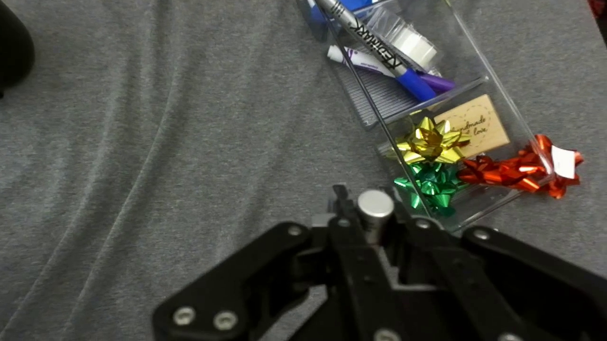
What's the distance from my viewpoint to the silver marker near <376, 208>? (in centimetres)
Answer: Estimated at 14.0 cm.
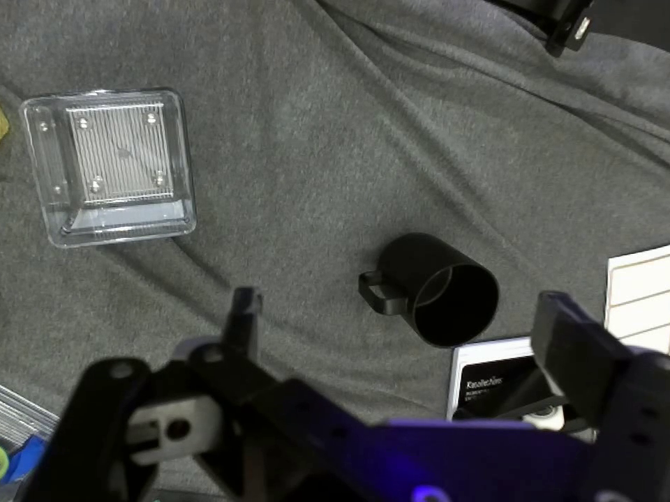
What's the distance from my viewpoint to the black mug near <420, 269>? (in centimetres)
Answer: Estimated at 47.1 cm.
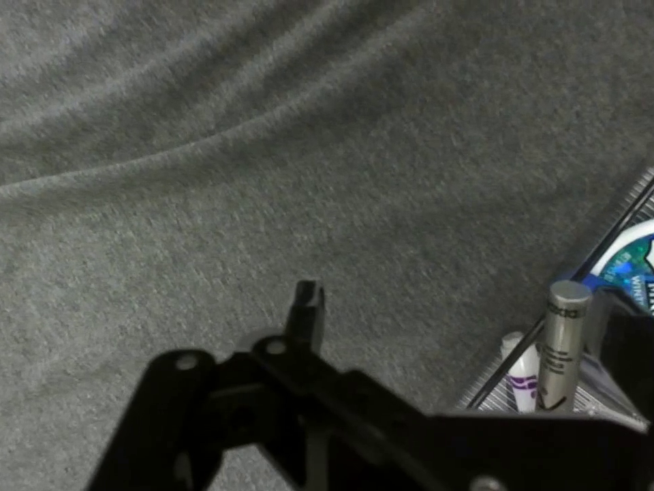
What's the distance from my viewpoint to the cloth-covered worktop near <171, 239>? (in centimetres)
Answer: Estimated at 28.9 cm.
